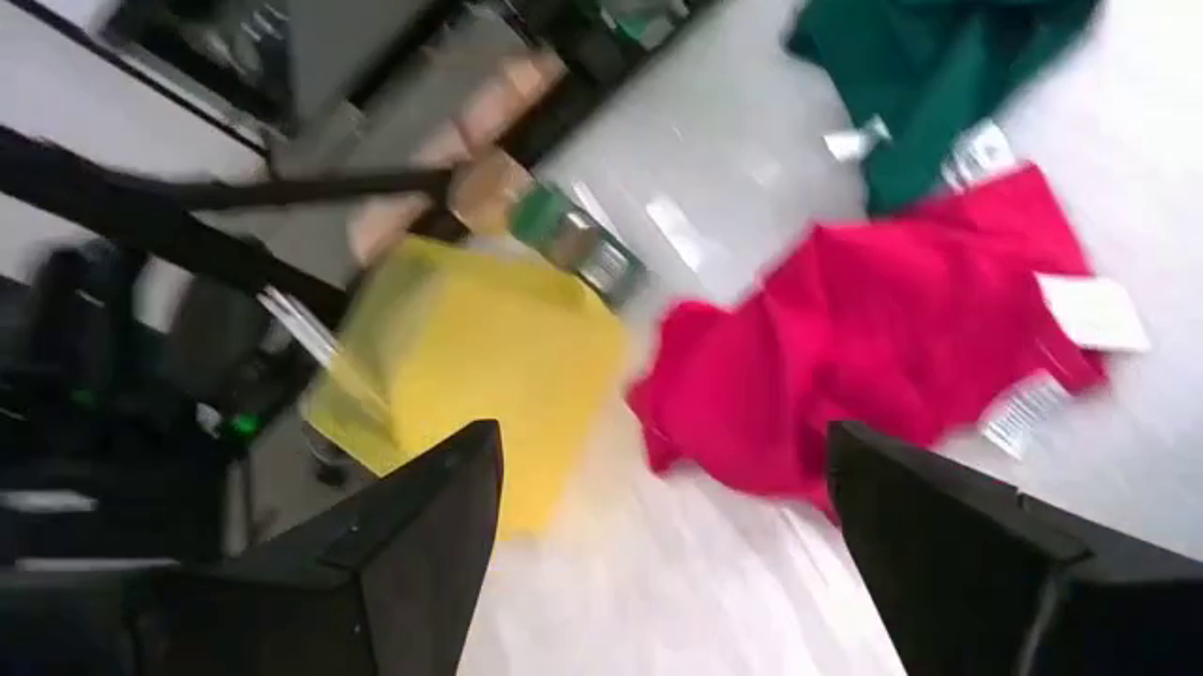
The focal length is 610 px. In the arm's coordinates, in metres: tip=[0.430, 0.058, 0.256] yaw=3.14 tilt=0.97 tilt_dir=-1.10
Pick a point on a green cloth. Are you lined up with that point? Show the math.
Green cloth: at (929, 59)
Going straight down, the gripper lands at: (926, 575)
Gap right in the picture: about 0.069 m
Gap up in the picture: about 0.287 m
Picture right, in the arm's axes = (cos(yaw), sin(yaw)) = (cos(3.14), sin(3.14)) = (-1.000, 0.002)
Picture up, in the arm's axes = (-sin(yaw), cos(yaw)) = (-0.002, -1.000)
Move = gap right * picture right + gap up * picture up = 0.069 * (-1.000, 0.002) + 0.287 * (-0.002, -1.000) = (-0.070, -0.287) m
Target = tip + move = (0.430, 0.058) + (-0.070, -0.287) = (0.360, -0.229) m
Length of the move = sqrt((-0.070)^2 + (-0.287)^2) = 0.295 m
Lined up (within 0.02 m)? 0.295 >= 0.02, so no
